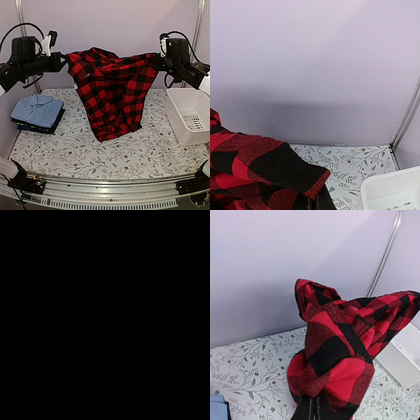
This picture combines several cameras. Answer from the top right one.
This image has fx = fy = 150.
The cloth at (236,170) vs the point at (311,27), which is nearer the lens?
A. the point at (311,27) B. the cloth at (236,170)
B
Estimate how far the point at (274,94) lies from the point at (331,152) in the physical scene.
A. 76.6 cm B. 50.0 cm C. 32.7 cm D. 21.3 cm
C
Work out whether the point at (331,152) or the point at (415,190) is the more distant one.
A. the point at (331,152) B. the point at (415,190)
A
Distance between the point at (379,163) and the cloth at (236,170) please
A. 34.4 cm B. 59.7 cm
B
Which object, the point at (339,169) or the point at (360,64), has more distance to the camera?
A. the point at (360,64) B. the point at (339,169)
B
